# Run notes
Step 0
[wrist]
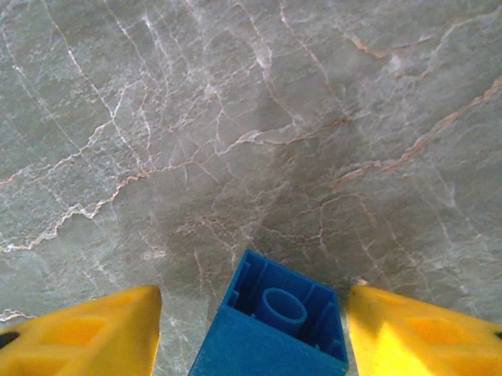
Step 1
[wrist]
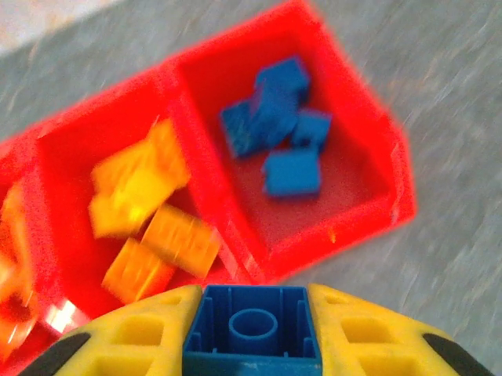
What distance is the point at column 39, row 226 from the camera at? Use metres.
The point at column 39, row 226 sits about 0.209 m away.
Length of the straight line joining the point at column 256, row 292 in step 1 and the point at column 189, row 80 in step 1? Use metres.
~0.199 m
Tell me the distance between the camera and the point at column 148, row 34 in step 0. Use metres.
0.089 m.
